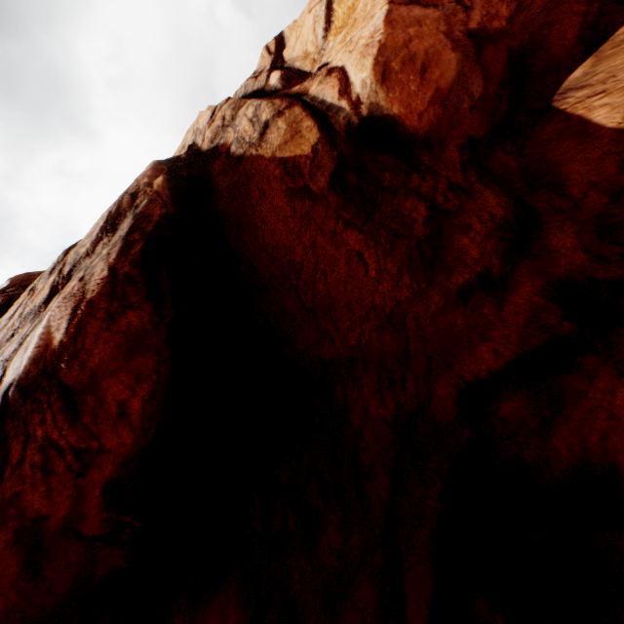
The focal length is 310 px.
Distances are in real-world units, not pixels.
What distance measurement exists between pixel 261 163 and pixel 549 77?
3649 millimetres

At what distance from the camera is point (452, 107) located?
3.81 meters

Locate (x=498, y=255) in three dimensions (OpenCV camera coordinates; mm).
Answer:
(2033, -610, 3396)

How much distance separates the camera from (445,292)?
3512mm

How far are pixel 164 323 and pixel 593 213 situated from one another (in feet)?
15.1

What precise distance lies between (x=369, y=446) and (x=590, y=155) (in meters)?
3.70

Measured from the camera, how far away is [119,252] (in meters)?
3.79

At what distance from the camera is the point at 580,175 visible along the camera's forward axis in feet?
10.4

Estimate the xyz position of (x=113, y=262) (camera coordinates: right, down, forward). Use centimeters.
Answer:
(-231, -57, 363)

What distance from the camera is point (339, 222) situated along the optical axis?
398 centimetres

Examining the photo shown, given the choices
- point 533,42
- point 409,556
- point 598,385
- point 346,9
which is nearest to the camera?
point 598,385

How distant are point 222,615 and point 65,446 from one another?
87.0 inches

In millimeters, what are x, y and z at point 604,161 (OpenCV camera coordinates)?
(2861, -1471, 3047)

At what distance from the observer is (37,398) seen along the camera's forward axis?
10.2ft

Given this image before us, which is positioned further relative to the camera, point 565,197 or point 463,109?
point 463,109

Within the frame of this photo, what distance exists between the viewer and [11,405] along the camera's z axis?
123 inches

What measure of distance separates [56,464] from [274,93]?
21.8 ft

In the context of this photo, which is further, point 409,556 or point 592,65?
point 592,65

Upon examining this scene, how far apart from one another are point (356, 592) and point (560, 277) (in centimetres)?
355

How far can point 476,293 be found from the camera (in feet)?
11.0

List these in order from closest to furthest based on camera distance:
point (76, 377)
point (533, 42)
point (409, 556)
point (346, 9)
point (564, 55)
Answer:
point (409, 556) < point (76, 377) < point (564, 55) < point (533, 42) < point (346, 9)

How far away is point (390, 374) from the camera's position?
3.52 meters

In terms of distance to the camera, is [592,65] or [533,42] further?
[533,42]
